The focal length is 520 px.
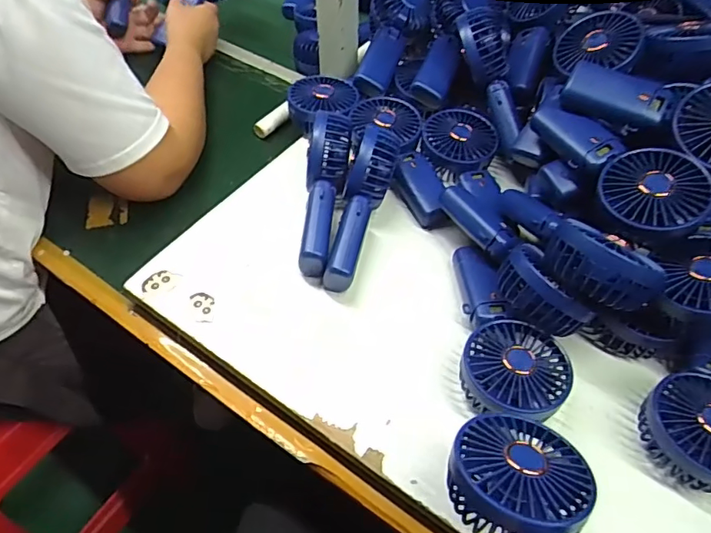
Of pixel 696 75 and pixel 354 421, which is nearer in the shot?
pixel 354 421

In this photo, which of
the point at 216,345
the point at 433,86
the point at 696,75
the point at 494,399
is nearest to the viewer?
the point at 494,399

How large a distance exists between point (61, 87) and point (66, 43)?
0.04 metres

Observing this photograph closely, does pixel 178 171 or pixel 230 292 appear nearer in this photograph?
pixel 230 292

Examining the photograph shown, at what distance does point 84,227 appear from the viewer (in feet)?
1.97

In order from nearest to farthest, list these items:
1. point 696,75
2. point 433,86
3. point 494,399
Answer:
1. point 494,399
2. point 696,75
3. point 433,86

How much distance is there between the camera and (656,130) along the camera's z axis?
0.48 meters

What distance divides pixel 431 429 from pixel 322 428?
9.0cm

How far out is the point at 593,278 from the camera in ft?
1.27

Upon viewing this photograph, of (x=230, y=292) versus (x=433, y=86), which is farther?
(x=433, y=86)

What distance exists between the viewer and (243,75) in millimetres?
775

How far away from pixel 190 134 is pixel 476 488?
0.50m

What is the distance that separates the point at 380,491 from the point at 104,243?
15.95 inches

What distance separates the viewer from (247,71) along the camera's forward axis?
0.79m

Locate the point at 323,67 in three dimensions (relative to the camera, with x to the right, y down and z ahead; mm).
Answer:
(-42, -264, 689)

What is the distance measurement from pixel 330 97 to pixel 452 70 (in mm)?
154

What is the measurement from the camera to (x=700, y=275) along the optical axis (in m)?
0.41

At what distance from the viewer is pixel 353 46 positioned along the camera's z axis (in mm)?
674

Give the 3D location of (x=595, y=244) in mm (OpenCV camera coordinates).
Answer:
(178, -16, 383)

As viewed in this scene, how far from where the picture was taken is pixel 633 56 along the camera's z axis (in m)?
0.53

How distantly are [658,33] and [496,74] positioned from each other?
0.539 ft

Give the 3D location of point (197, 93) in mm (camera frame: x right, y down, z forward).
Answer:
(-206, -226, 679)

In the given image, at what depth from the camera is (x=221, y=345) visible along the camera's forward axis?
474 millimetres
